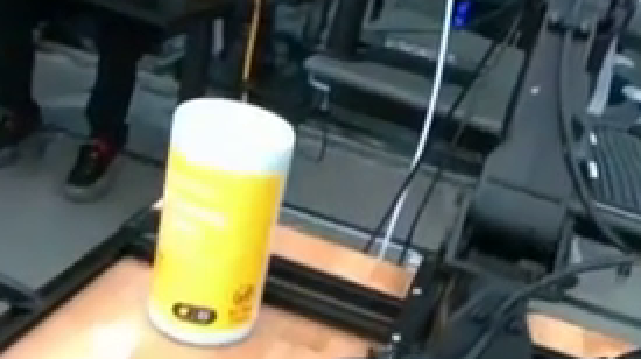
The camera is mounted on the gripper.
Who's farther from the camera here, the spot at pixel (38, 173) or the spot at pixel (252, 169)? The spot at pixel (38, 173).
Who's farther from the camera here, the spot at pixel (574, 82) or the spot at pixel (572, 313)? The spot at pixel (572, 313).
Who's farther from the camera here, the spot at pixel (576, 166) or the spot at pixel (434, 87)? The spot at pixel (434, 87).
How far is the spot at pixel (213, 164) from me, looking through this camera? Roughly 67.2 centimeters.
